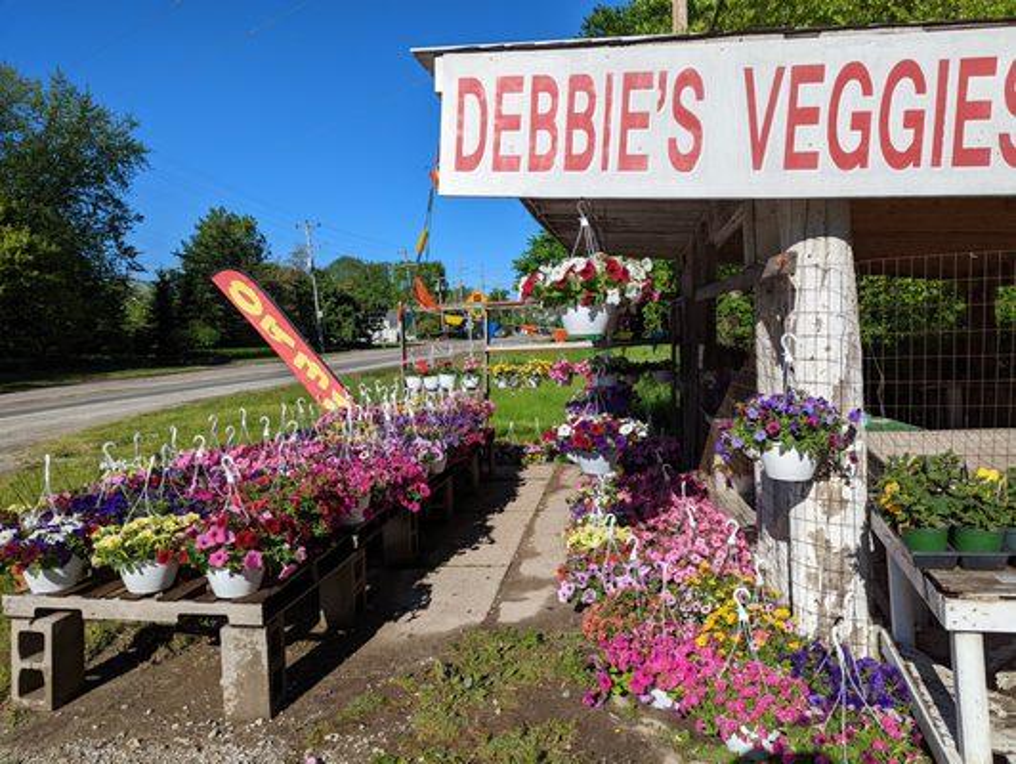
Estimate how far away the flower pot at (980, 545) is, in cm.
314.6
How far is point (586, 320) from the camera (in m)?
4.199
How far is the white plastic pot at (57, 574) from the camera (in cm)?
397.3
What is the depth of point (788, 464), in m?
3.463
